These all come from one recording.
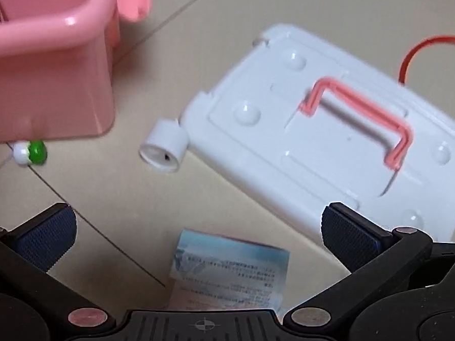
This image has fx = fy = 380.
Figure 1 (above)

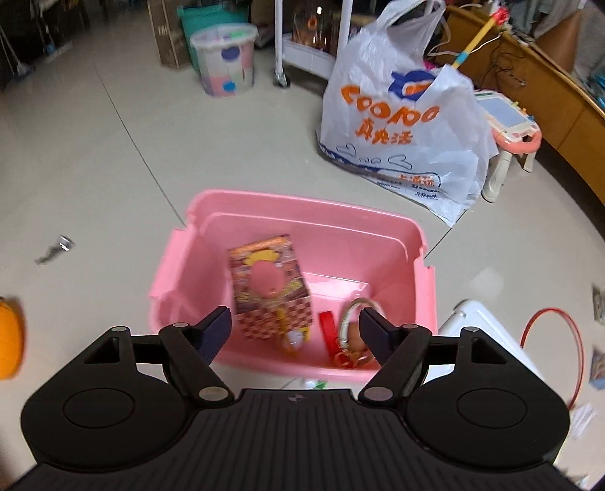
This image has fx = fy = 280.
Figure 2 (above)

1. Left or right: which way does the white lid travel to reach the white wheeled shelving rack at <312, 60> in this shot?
right
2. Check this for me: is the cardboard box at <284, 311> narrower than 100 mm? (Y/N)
Y
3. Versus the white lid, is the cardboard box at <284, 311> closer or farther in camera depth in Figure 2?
closer
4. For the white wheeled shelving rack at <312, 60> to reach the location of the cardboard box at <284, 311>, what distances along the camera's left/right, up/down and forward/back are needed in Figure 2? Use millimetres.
left by 55 mm, then down by 542 mm, then back by 309 mm
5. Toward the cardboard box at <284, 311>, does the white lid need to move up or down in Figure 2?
down
